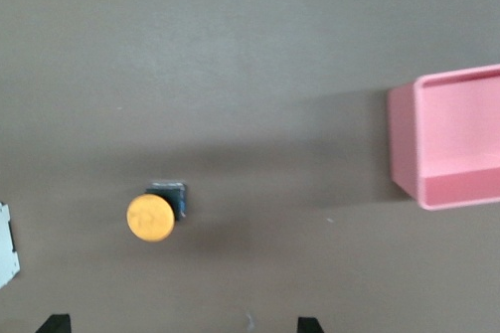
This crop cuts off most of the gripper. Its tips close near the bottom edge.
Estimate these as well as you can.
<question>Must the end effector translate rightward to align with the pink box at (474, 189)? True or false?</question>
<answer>true</answer>
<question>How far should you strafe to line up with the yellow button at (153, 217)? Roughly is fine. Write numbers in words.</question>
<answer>four centimetres to the left</answer>
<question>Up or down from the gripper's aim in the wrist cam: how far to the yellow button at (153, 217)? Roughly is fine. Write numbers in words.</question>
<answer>two centimetres up</answer>
